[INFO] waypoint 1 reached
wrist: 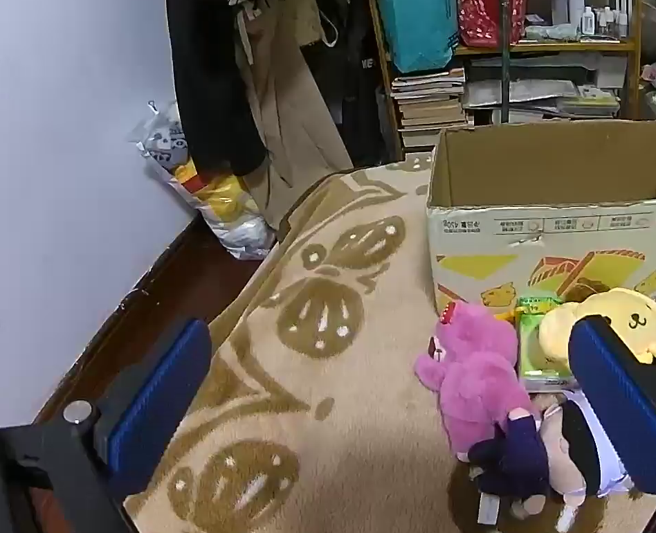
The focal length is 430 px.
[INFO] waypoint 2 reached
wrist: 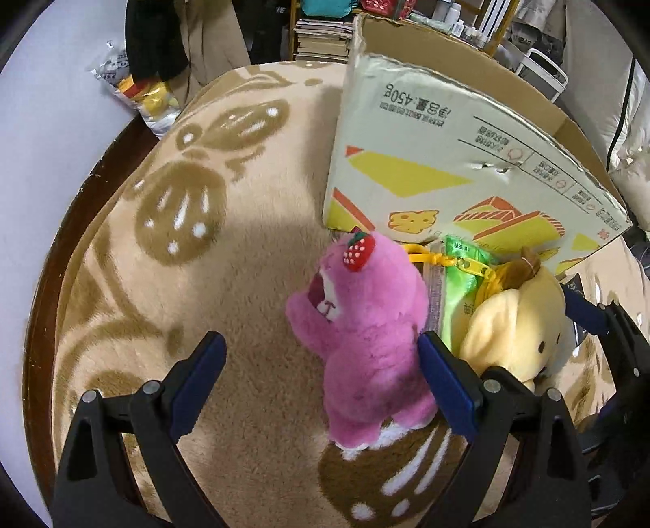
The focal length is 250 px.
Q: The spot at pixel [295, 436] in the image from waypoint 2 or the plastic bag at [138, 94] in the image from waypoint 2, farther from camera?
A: plastic bag at [138, 94] in the image from waypoint 2
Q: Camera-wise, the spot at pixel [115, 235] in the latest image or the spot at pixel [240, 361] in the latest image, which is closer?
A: spot at pixel [240, 361] in the latest image
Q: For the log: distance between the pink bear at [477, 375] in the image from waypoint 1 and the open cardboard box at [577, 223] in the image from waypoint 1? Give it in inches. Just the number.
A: 4.9
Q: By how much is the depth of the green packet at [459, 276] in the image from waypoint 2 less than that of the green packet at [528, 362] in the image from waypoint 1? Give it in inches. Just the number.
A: 5.6
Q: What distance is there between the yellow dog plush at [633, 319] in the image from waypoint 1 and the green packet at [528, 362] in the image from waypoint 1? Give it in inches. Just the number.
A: 3.0
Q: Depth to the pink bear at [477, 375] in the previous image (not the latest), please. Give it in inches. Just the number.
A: 10.2
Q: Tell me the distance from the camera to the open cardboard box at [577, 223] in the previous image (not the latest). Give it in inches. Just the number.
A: 10.0
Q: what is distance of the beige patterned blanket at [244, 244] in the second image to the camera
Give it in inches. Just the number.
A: 6.4
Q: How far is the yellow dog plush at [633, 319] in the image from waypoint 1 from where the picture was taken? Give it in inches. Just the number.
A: 8.8
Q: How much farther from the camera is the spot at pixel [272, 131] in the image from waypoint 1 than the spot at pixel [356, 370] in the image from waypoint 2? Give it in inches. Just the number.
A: 38.0
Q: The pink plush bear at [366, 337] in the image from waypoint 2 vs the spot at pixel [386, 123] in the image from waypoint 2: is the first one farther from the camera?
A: yes
